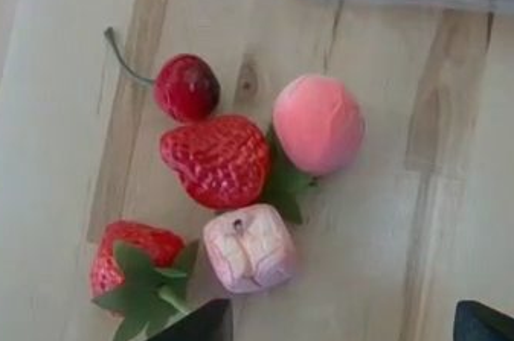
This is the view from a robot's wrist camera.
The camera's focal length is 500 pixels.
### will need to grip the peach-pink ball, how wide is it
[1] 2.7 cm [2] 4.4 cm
[1]

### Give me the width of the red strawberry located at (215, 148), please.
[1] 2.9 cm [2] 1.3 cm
[1]

